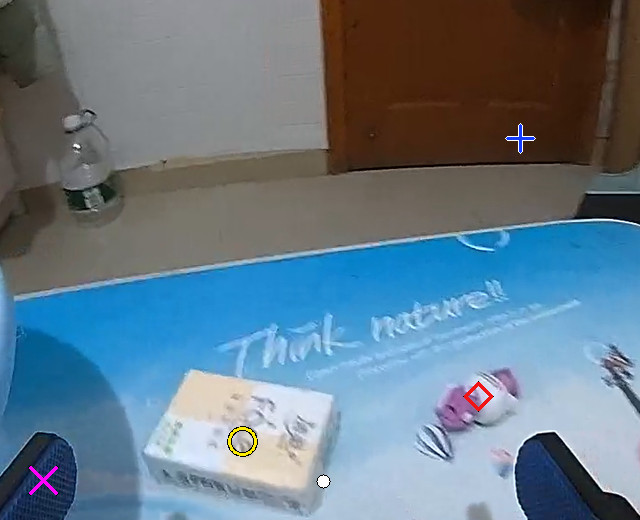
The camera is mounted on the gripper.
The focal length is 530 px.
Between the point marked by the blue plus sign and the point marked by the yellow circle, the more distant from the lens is the point marked by the blue plus sign.
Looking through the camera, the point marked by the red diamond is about 0.20 m away.
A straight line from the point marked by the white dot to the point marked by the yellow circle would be 0.04 m long.
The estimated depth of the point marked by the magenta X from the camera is 0.09 m.
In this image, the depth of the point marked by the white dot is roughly 0.19 m.
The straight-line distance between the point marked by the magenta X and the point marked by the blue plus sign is 1.73 m.
